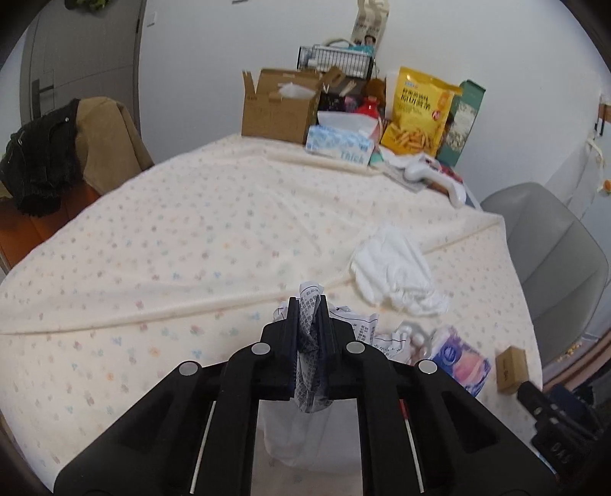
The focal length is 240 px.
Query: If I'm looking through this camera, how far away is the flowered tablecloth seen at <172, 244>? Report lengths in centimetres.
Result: about 22.8 cm
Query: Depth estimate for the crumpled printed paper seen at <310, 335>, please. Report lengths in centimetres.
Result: about 10.5 cm
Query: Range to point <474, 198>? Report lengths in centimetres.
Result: about 53.2 cm
